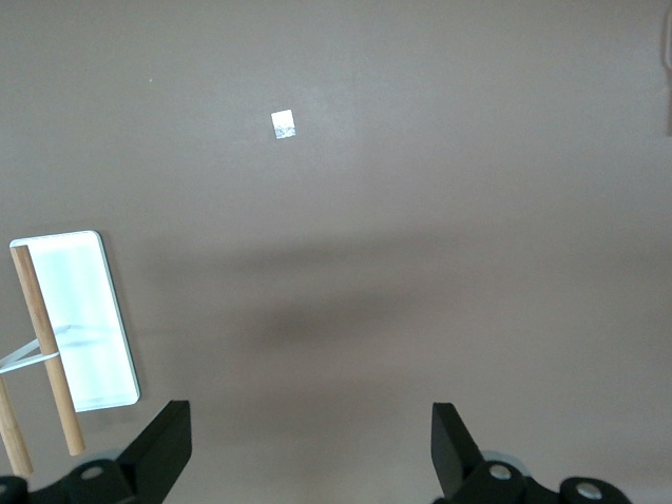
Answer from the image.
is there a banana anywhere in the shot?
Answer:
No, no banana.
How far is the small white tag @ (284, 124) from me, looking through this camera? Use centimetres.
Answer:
50.2 cm
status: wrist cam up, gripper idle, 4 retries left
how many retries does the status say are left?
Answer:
The status says 4 retries are left.
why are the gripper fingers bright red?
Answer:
They aren't red, the gripper fingers are black.
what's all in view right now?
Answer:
A white rounded rectangular panel, two wooden rods with a pale strap or bracket, a small white square, and two black gripper fingers on a grey-brown surface.
